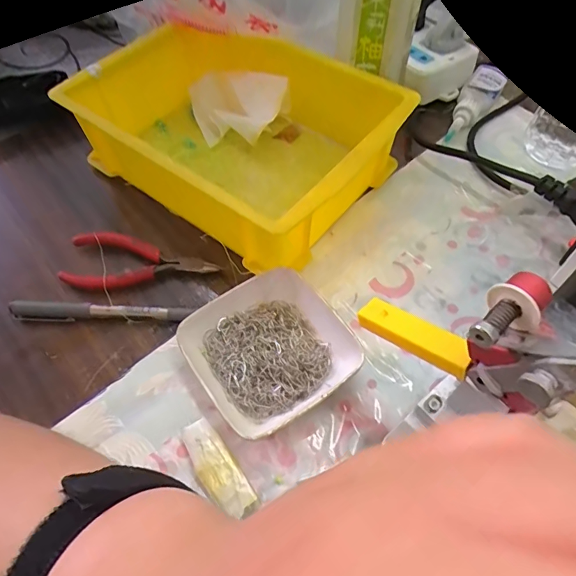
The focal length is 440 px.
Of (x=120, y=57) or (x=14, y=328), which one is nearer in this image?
(x=14, y=328)

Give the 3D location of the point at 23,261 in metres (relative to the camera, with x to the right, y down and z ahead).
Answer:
(-0.233, -0.024, 0.390)

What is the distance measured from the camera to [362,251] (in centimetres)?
35.1

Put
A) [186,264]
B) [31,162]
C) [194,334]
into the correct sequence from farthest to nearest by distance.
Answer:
[31,162] > [186,264] > [194,334]

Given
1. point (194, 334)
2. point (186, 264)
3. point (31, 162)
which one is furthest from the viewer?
point (31, 162)

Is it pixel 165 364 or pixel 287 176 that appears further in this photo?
pixel 287 176

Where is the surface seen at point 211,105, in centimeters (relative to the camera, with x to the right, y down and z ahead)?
(-7.2, -17.2, 41.7)

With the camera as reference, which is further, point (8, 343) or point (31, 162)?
point (31, 162)

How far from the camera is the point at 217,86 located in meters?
0.412

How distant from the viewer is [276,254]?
1.068 ft

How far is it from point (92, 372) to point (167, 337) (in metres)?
0.054

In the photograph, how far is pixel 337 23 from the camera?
372mm

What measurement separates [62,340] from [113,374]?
0.047 meters

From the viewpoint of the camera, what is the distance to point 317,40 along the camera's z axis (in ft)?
1.257

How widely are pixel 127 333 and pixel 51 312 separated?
0.058 metres

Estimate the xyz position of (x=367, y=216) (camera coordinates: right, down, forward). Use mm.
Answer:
(67, -60, 372)

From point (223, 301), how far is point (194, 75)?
10.81 inches

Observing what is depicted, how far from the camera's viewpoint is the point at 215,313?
0.993 feet

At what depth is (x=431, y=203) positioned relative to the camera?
37.7cm

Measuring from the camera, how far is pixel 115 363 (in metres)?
0.304

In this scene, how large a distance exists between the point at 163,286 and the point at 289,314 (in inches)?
4.20

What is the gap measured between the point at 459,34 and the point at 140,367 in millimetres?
419

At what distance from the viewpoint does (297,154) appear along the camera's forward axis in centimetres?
40.5
